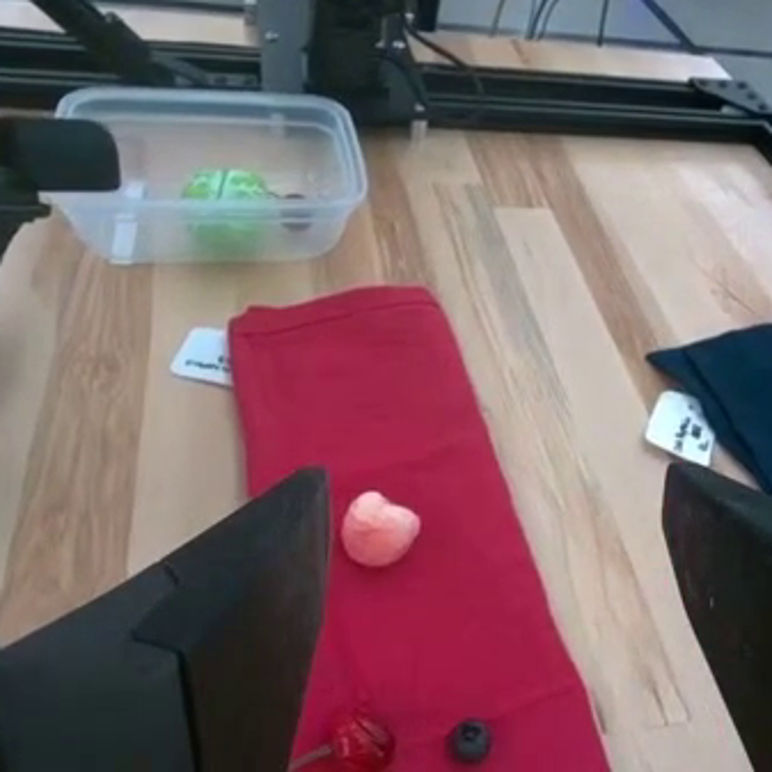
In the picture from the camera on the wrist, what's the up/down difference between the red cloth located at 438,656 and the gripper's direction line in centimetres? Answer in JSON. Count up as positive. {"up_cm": -15.3}
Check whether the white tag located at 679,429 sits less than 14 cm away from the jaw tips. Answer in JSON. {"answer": false}
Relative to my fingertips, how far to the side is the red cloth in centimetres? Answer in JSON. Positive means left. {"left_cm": 0.7}
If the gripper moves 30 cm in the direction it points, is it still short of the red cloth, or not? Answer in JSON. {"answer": false}
